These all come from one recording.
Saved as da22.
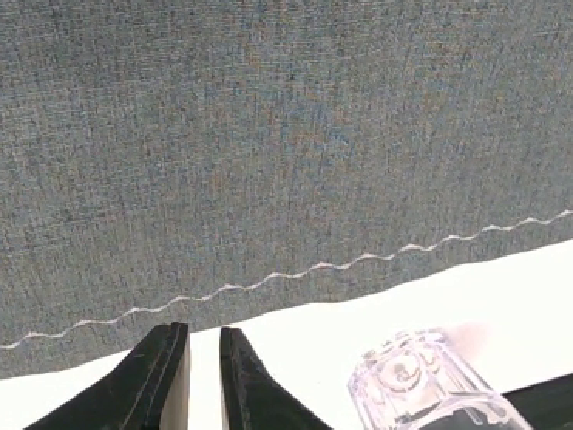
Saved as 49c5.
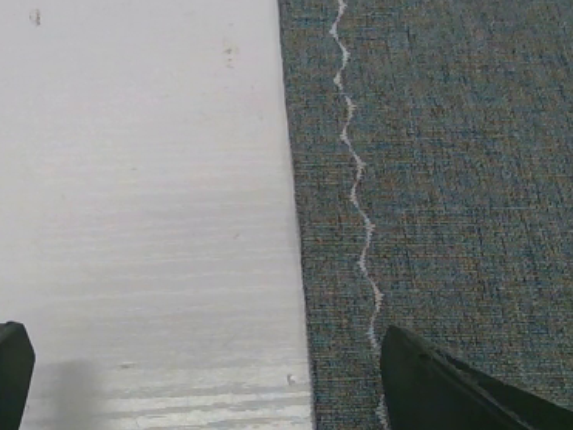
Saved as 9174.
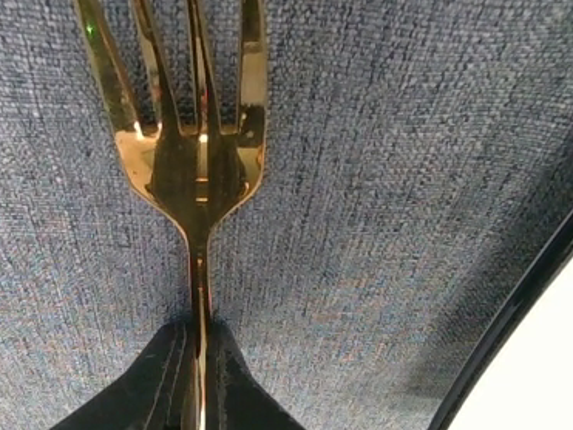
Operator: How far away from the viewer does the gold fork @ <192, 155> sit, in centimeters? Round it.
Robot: 10
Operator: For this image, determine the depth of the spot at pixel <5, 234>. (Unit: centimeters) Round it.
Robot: 11
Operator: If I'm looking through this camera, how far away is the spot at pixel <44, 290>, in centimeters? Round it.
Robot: 13
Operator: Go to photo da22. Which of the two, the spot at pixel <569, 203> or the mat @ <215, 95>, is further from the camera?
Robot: spot at pixel <569, 203>
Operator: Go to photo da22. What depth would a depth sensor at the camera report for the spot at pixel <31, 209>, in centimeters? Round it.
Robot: 22
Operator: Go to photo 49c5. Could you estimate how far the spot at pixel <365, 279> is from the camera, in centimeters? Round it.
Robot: 19
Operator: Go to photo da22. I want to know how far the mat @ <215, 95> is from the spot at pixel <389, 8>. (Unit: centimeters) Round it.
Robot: 7
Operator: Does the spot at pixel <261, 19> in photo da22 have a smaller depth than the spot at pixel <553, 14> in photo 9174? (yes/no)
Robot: no
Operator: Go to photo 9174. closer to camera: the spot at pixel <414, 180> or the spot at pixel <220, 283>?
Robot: spot at pixel <414, 180>
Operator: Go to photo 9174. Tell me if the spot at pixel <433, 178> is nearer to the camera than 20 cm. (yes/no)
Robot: yes
